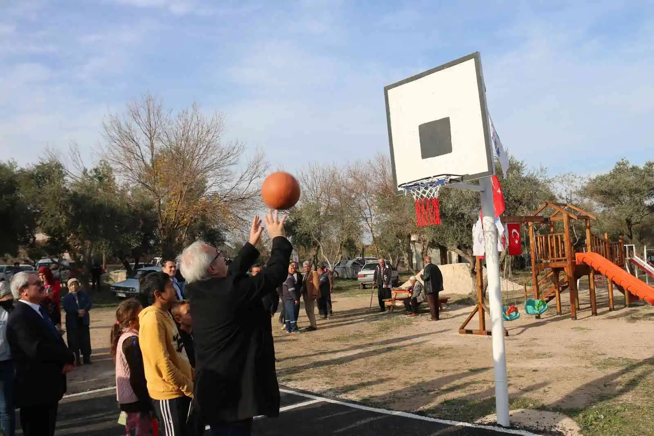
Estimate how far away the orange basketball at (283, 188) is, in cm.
382.6
